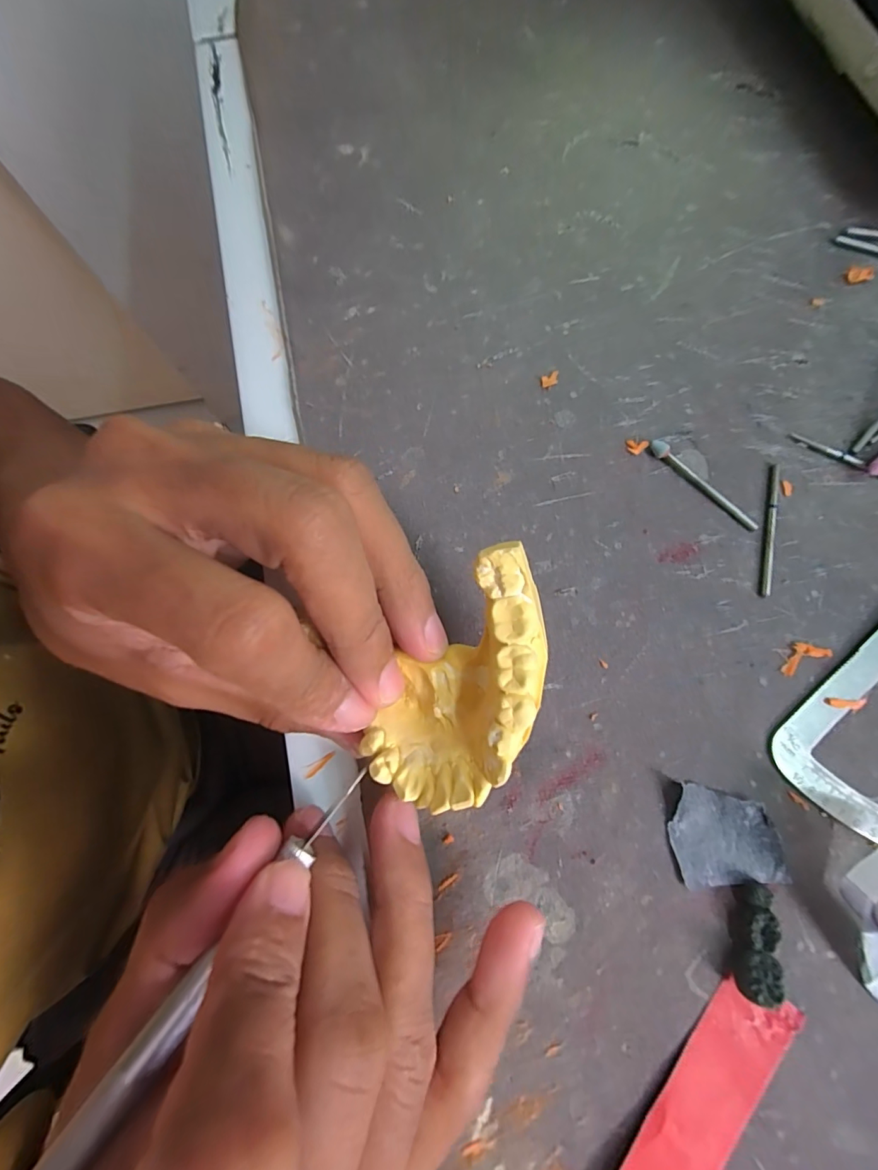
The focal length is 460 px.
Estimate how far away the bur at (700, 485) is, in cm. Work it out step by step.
Endpoints: (649, 441), (752, 532)
True span ≈ 4.4 cm
Span in the image = √((752 - 649)² + (532 - 441)²) = 137 px
Distance = focal length × true span / span in the image = 460 × 4.4 / 137 = 14.8 cm
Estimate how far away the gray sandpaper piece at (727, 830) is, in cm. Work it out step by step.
Endpoints: (667, 838), (779, 838)
True span ≈ 3.2 cm
Span in the image = 779 - 667 = 112 px
Distance = focal length × true span / span in the image = 460 × 3.2 / 112 = 13.1 cm
